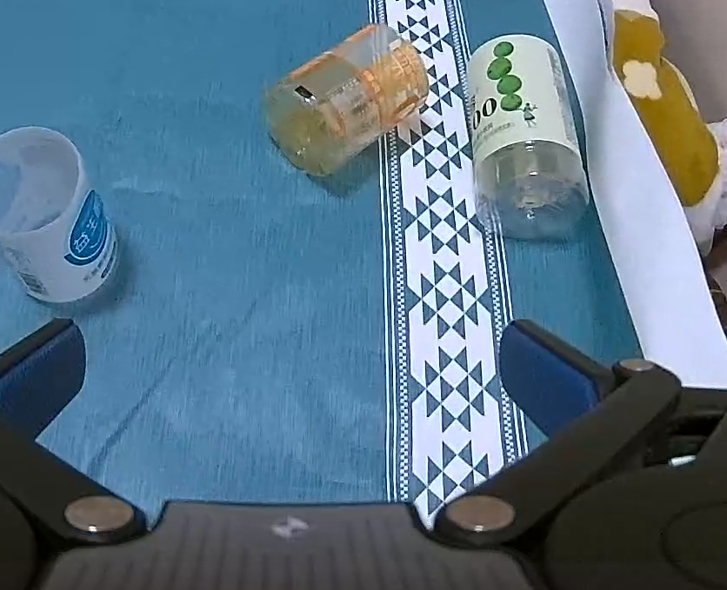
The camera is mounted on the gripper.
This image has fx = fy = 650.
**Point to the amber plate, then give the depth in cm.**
no amber plate visible

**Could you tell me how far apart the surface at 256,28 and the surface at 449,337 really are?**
24.6 cm

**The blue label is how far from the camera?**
27.2 cm

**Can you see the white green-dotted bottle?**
yes

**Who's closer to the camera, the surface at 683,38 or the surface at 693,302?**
the surface at 693,302

